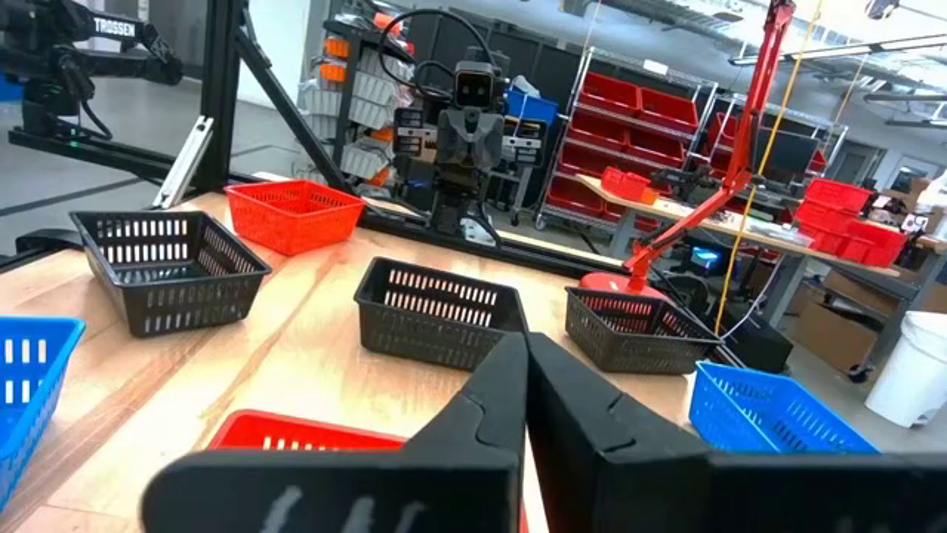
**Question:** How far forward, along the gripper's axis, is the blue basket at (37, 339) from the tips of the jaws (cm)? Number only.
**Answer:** 13.9

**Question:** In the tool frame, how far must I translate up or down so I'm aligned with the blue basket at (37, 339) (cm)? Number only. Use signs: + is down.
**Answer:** 7.3

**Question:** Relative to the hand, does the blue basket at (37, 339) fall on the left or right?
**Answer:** left

